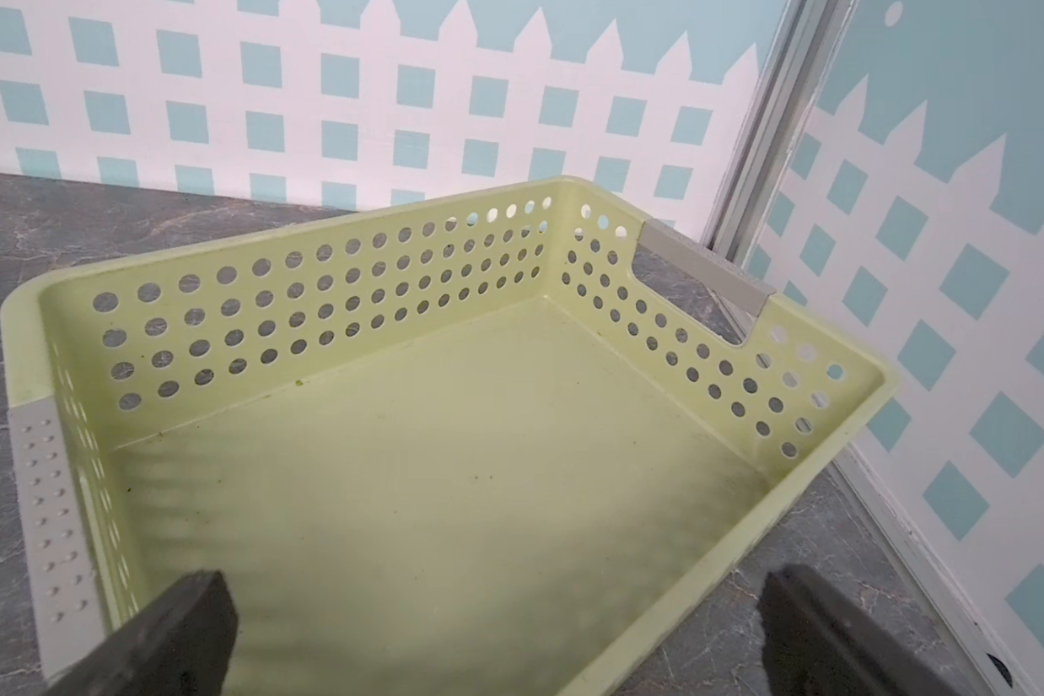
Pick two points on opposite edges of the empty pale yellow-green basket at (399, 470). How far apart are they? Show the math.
Actual size ≈ 24.9 cm
Opposite edges: (30, 587), (855, 434)
Size in the image = sqrt((855 - 30)^2 + (587 - 434)^2) = 839 px
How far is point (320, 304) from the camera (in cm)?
28.2
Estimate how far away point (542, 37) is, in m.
0.46
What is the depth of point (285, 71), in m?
0.45
